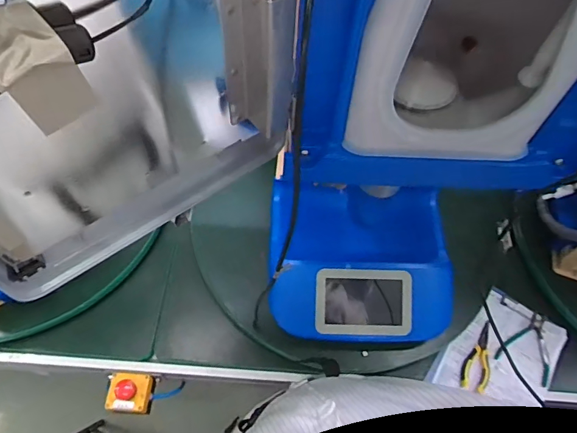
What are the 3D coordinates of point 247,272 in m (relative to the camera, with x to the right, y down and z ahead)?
(-0.089, 0.120, 0.929)

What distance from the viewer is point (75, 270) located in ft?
1.60

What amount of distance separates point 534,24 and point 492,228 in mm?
695

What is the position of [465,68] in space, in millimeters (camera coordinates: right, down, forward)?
(245, -206, 597)

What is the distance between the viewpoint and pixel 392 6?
1.169 feet

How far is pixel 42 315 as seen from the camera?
921 mm

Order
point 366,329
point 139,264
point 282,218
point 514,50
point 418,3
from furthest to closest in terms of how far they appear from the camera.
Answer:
point 139,264 > point 282,218 > point 366,329 > point 514,50 > point 418,3

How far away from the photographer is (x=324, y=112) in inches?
18.18

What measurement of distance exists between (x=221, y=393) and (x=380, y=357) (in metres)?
0.59

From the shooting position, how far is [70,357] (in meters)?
0.90

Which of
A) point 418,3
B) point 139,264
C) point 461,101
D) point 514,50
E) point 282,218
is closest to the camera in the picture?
point 418,3

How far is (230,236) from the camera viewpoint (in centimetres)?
100.3

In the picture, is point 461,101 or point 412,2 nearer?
point 412,2

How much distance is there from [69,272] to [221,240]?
0.52m

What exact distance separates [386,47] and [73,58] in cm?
25.3

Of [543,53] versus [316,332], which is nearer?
[543,53]

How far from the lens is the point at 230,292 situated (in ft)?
2.99

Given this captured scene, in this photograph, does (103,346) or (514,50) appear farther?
(103,346)

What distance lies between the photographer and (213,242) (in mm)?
985

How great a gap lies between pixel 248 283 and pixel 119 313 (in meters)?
0.32

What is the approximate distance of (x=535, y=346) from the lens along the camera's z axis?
0.94 m

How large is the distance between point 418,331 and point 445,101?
0.49 m

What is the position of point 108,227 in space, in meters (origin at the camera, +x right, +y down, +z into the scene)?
(-0.216, 0.013, 0.514)
